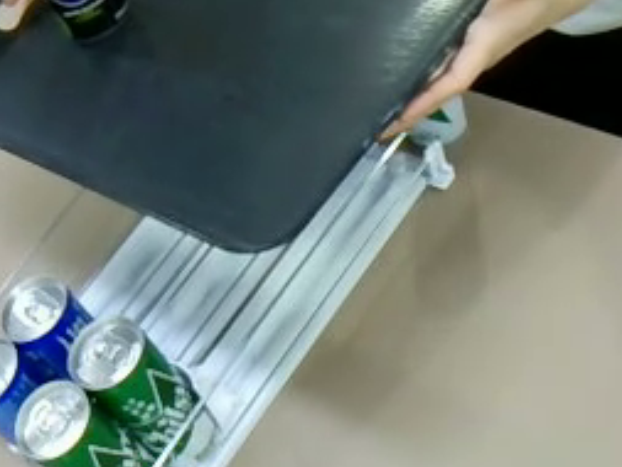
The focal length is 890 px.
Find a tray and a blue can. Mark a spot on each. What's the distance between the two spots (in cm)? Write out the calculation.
Tray: at (291, 20), depth ≈ 56.5 cm
Blue can: at (45, 315), depth ≈ 54.2 cm
Difference in the image plane ≈ 25.1 cm
Depth difference = 56.5 - 54.2 = 2.3 cm
Straight-line distance = sqrt(difference in the image plane^2 + depth difference^2) = sqrt(25.1^2 + 2.3^2) = 25.2 cm
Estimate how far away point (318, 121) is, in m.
0.510
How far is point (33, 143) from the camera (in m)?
0.567
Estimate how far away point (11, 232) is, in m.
0.795
